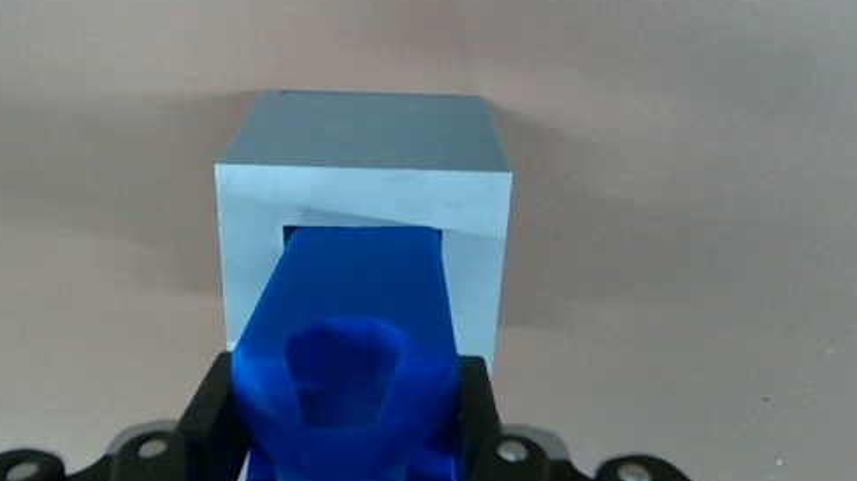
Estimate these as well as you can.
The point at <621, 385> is 0.0 centimeters above the table.
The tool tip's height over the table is 13.9 centimeters.
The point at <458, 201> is 7.9 centimeters above the table.
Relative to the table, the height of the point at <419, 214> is 7.9 centimeters.
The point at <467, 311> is 7.8 centimeters above the table.
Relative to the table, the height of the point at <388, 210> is 7.9 centimeters.
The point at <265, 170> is 7.9 centimeters above the table.
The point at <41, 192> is 0.0 centimeters above the table.
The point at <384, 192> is 7.9 centimeters above the table.
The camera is 26.5 centimeters above the table.
